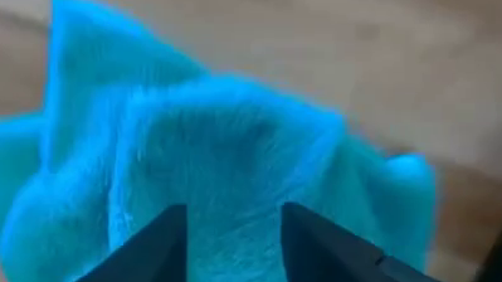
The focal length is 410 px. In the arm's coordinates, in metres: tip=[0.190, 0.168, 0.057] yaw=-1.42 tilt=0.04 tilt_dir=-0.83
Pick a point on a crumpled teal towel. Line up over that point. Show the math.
Crumpled teal towel: pixel (206, 163)
Where the gripper would land: (230, 186)
Error right in the image ≈ -0.007 m
Error up in the image ≈ 0.008 m
Image right, in the arm's axes = (cos(yaw), sin(yaw)) = (cos(-1.42), sin(-1.42)) = (0.150, -0.989)
Image up, in the arm's axes = (-sin(yaw), cos(yaw)) = (0.989, 0.150)
Move = error right · image right + error up · image up = -0.007 · (0.150, -0.989) + 0.008 · (0.989, 0.150) = (0.007, 0.008) m
Target = tip + move = (0.190, 0.168) + (0.007, 0.008) = (0.197, 0.176) m
Distance to move = √(0.007² + 0.008²) = 0.011 m
Lined up already (within 0.02 m)? 0.011 < 0.02, so yes
